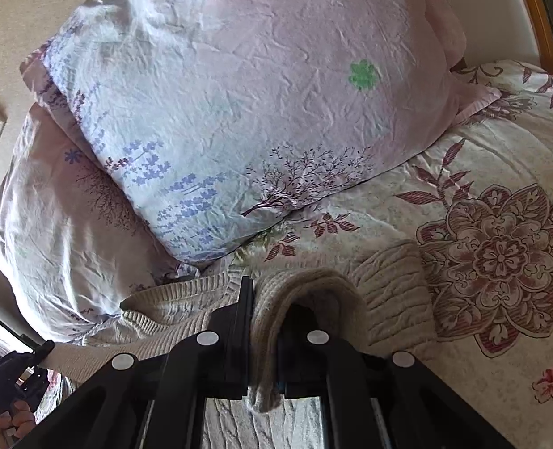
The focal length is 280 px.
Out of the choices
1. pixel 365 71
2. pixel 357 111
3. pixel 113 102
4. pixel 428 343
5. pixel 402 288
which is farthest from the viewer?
pixel 113 102

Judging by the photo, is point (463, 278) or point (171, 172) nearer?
point (463, 278)

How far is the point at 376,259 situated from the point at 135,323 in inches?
13.32

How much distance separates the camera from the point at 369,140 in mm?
217

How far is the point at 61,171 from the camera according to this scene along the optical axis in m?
0.27

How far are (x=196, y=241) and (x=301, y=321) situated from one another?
9.49 inches

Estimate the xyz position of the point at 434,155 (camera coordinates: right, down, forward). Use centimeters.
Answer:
(16.0, -6.8, 23.9)

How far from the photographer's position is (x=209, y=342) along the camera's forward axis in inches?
3.02

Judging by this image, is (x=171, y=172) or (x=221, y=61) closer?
(x=221, y=61)

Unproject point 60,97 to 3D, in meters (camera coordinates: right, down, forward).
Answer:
(-0.290, -0.170, 0.256)

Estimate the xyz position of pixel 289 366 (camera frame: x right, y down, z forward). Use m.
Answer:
(0.004, 0.042, 0.073)

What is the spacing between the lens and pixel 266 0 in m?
0.15

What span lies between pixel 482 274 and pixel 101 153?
38.0 cm

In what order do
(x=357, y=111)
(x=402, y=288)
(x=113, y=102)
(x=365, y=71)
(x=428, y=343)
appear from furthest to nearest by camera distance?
(x=113, y=102), (x=357, y=111), (x=365, y=71), (x=402, y=288), (x=428, y=343)

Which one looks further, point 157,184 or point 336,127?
point 157,184

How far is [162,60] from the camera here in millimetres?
187

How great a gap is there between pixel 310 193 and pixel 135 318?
292 mm

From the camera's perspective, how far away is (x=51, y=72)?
227 mm

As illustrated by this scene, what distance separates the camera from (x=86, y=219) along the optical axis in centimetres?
28.7

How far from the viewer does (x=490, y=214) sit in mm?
164

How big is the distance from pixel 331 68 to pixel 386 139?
80mm

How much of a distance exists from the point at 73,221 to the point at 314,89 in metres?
0.32

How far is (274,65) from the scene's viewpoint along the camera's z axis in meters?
0.17
